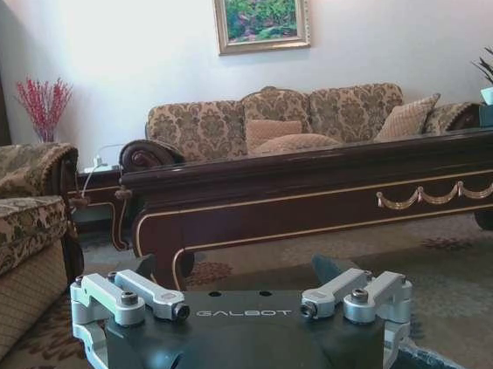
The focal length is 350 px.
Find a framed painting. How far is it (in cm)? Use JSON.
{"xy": [260, 5], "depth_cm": 294.5}
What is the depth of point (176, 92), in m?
2.953
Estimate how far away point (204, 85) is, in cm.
296.8
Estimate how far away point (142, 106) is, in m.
2.939
